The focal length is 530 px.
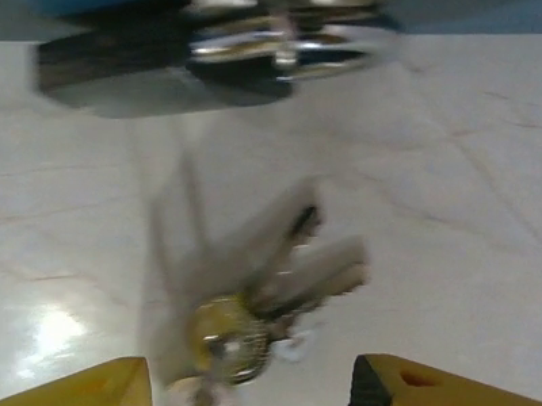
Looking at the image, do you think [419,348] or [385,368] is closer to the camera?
[385,368]

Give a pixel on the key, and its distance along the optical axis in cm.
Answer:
[329, 284], 11.1 cm

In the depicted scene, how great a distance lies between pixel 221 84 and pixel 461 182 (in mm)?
58

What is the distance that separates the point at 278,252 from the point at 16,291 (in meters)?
0.06

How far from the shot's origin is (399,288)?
0.11 meters

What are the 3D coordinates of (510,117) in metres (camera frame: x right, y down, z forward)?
(0.046, -0.017, 0.105)

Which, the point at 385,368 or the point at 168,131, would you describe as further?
the point at 168,131

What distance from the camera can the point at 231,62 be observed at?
68mm

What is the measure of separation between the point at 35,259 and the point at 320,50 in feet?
0.26

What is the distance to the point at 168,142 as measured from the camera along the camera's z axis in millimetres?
106

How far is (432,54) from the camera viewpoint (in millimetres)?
103

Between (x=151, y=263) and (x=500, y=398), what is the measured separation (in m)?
0.07

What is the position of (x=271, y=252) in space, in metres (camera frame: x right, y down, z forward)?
(0.000, 0.010, 0.109)

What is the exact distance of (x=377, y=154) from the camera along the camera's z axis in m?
0.11

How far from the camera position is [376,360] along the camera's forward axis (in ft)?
0.28

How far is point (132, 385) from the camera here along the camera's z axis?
80 millimetres

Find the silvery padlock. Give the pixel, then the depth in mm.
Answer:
(283, 42), 58 mm

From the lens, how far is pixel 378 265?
110 mm

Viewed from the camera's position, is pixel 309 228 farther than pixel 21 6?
Yes
